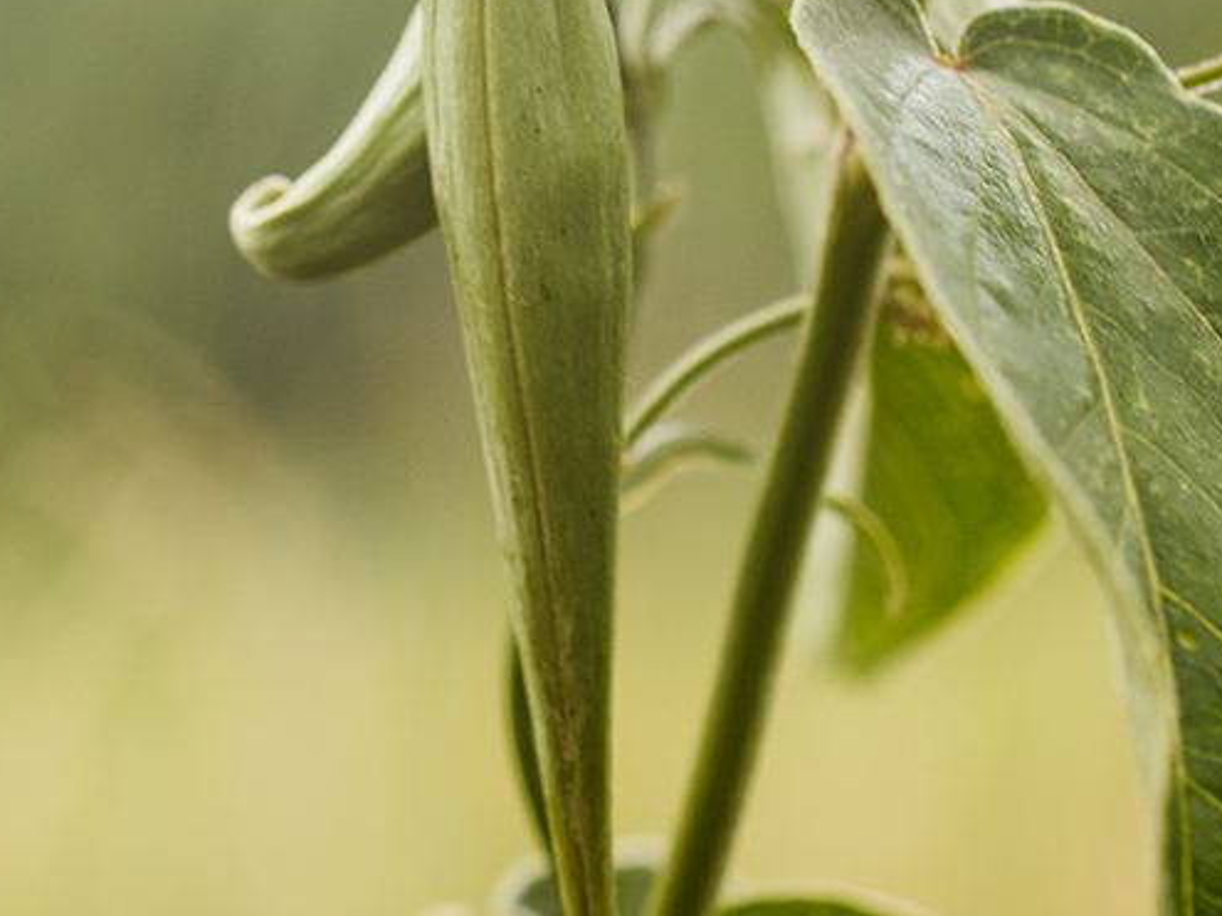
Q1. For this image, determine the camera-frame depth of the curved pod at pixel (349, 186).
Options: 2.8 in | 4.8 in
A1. 4.8 in

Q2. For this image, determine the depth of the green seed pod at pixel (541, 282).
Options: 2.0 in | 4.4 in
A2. 4.4 in

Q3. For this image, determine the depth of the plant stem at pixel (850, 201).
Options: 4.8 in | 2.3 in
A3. 4.8 in

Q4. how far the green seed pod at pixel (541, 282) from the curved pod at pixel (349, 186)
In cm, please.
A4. 1.4 cm

